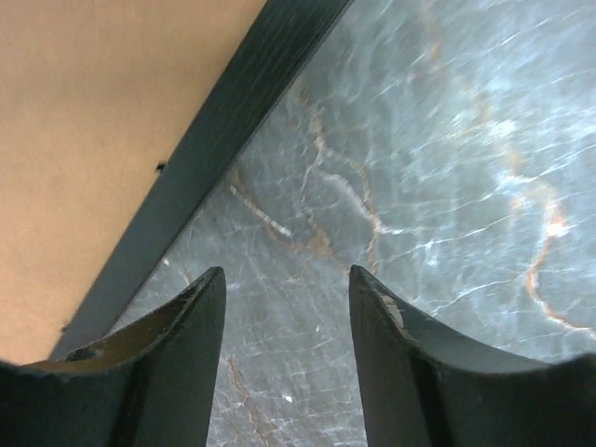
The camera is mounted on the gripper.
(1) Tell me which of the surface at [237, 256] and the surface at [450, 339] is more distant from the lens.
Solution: The surface at [237, 256]
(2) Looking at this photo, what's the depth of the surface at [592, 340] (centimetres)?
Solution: 17 centimetres
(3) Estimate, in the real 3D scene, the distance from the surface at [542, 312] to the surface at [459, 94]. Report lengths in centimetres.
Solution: 10 centimetres
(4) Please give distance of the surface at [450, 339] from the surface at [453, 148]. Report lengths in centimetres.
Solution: 9 centimetres
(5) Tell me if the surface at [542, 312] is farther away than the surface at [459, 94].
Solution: Yes
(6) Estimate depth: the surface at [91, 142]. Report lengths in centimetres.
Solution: 16 centimetres
